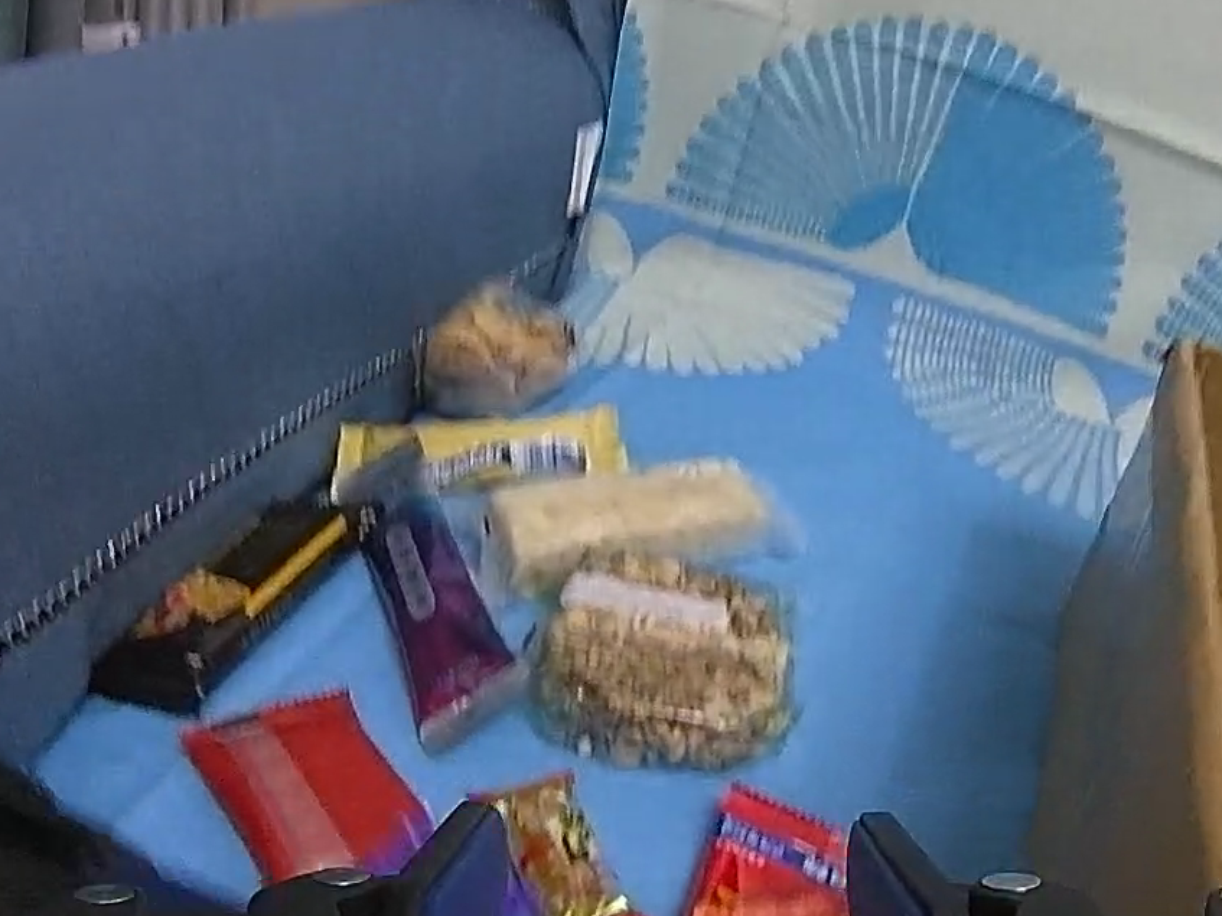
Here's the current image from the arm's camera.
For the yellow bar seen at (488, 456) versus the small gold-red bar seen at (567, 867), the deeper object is the yellow bar.
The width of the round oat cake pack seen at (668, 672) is 8.4 centimetres.
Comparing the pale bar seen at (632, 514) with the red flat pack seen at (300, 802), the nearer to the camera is the red flat pack.
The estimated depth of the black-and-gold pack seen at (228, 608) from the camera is 34.0 centimetres.
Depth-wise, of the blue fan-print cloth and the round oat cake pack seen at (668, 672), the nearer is the round oat cake pack.
